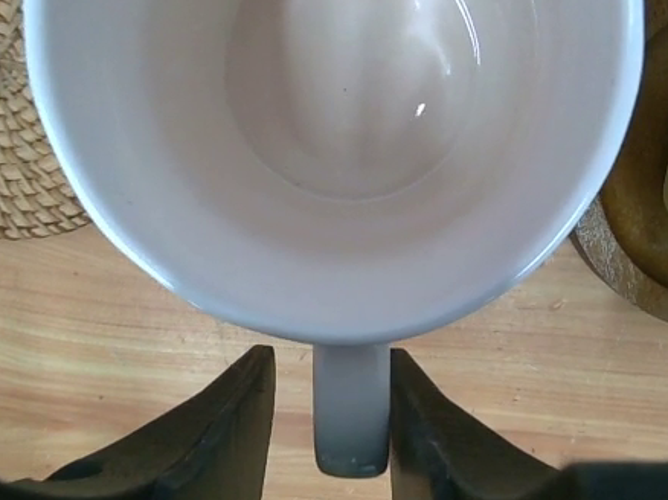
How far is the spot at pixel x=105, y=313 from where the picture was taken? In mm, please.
It's 200mm away.

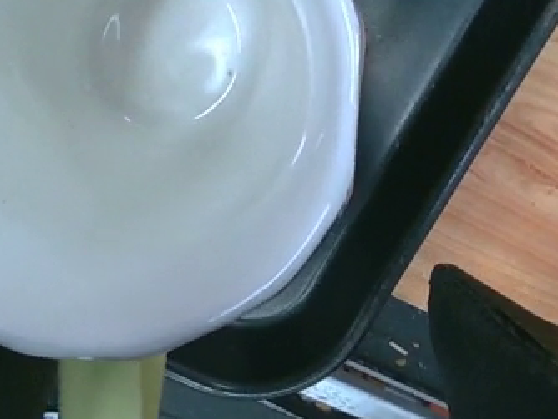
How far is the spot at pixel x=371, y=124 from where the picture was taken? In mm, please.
It's 206mm away.

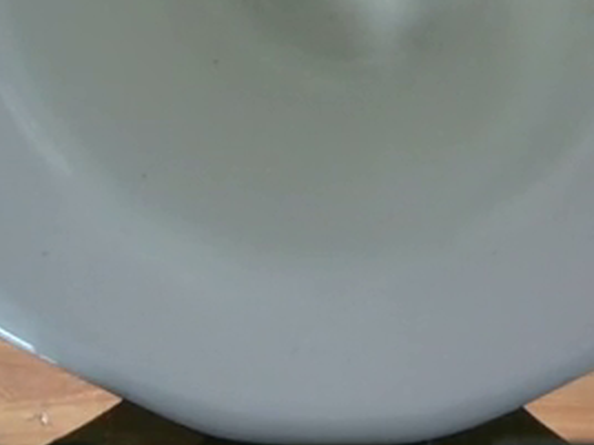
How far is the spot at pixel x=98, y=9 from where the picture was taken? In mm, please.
It's 90mm away.

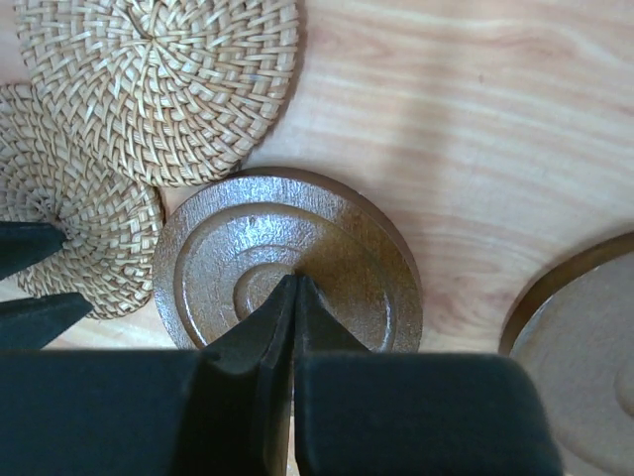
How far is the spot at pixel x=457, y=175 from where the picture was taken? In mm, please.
It's 125mm away.

